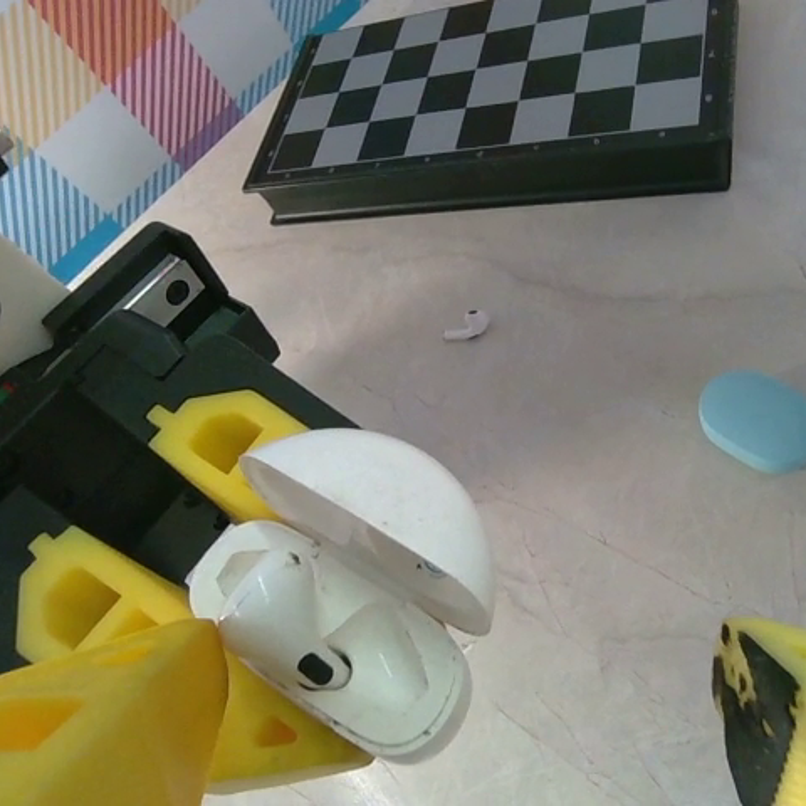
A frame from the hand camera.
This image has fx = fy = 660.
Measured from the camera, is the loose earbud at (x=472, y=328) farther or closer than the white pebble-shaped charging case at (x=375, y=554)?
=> Farther.
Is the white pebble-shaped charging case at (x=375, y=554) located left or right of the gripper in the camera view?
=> Left.
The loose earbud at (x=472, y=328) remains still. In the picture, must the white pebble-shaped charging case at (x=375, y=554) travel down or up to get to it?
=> Up.
